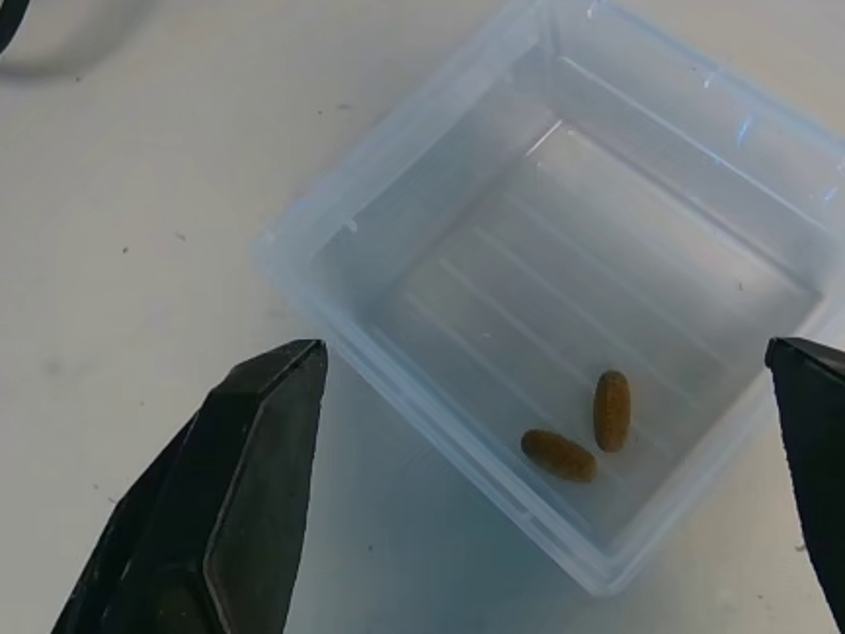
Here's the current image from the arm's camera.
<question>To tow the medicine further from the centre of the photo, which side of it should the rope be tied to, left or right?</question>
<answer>right</answer>
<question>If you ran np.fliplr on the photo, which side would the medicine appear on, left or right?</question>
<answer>left</answer>
